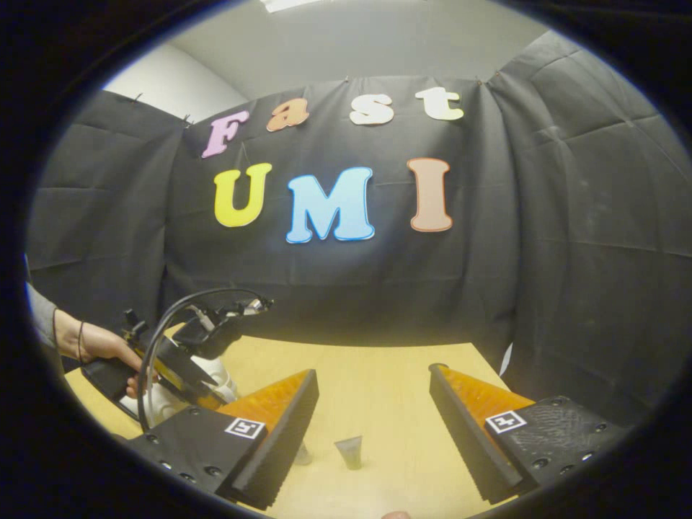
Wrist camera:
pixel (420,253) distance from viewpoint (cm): 78.6
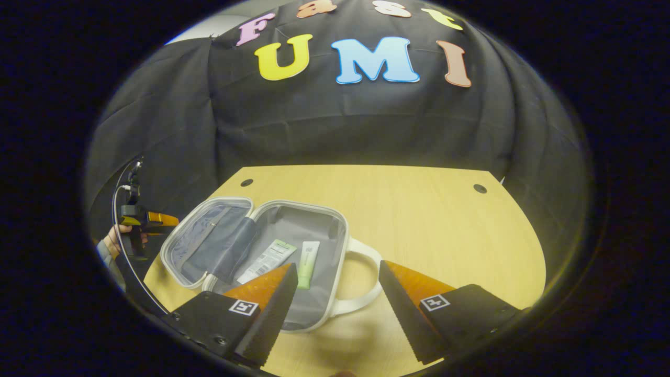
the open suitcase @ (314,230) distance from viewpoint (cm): 35.9
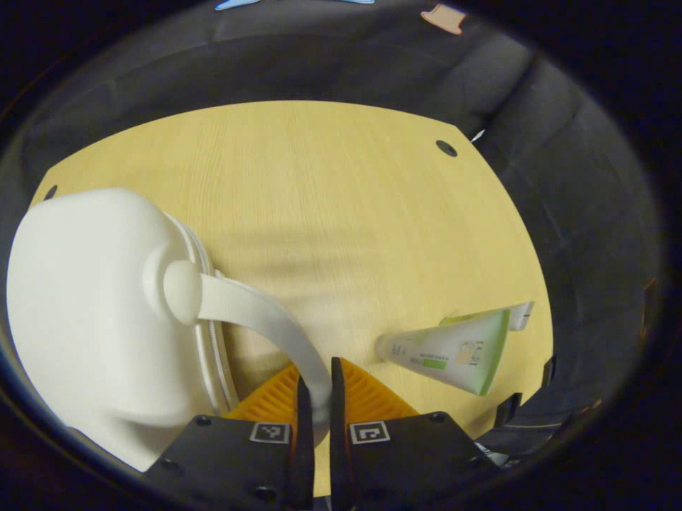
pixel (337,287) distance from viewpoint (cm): 26.0
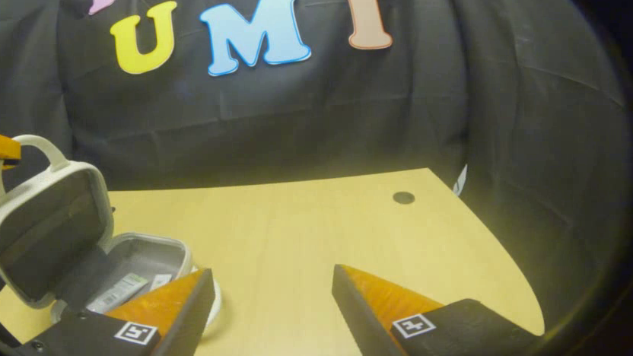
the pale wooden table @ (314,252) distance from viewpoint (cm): 44.5
